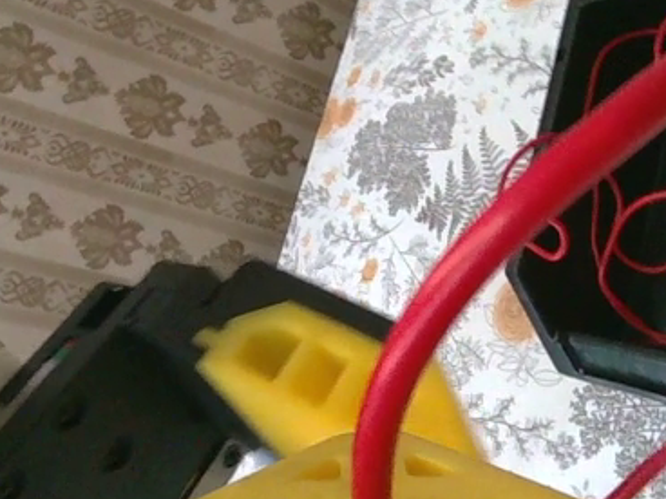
Q: What's the camera's distance to the surface at 275,362 (centimetres)? No need to be exact.
A: approx. 14 centimeters
Q: whats closer to the camera the surface at 134,498 or the black bin at 634,349
A: the surface at 134,498
Q: Depth reading at the surface at 344,221 (centimetres)? No need to be exact.
A: approx. 63 centimeters
Q: Estimate the camera's range to the surface at 227,286. [centimetres] No need to be exact.
A: approx. 15 centimeters
Q: Could you figure out which of the surface at 37,156 and the surface at 201,481 is farther away?
A: the surface at 37,156
Q: Calculate the distance from the surface at 134,498 to the black bin at 634,349. [centimetres] No need to be exact.
A: approx. 22 centimeters
Q: Any idea how far the surface at 275,362 is from the surface at 227,286 (centimetres)? No need to be exact.
A: approx. 2 centimeters
Q: What is the direct line distance between the surface at 344,221 and the surface at 201,481 (centimetres)? No need to be exact.
A: approx. 48 centimeters
